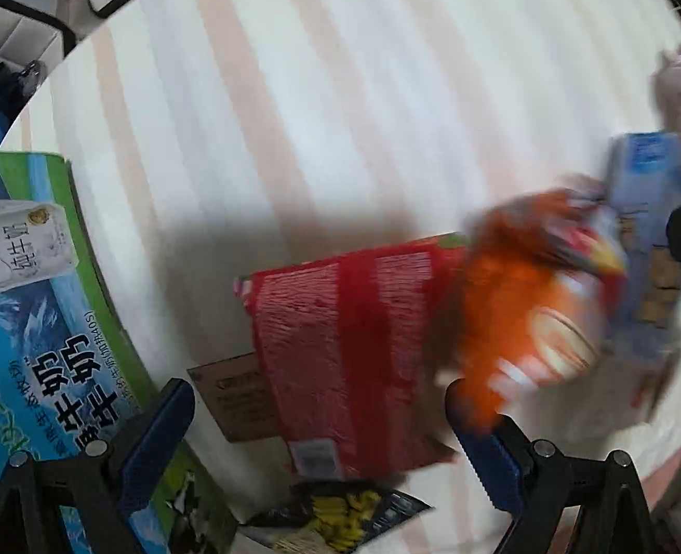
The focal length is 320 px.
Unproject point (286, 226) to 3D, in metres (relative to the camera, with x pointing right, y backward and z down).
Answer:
(-0.019, -0.114, -0.018)

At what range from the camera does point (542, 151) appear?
0.331 feet

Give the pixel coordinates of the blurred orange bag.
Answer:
(524,310)

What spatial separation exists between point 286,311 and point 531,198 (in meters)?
0.099

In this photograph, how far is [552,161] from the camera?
0.101 m

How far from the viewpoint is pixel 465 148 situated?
104 millimetres

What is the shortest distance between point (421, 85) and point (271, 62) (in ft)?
0.185

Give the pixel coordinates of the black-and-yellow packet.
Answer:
[342,518]

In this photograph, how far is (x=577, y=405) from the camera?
0.419 ft

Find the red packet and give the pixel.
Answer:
[347, 362]

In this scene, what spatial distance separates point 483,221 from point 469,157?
0.024 metres

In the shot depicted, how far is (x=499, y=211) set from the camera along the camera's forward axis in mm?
107

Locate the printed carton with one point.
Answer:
[4, 310]

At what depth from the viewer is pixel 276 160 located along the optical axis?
0.354ft

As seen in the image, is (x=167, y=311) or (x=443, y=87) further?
(x=167, y=311)

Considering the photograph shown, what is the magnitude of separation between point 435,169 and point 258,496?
7.47 inches

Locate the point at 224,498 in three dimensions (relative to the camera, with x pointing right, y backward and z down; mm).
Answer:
(-69, -151, 136)

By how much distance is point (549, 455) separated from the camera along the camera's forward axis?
0.061m

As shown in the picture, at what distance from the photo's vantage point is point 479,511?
147 mm
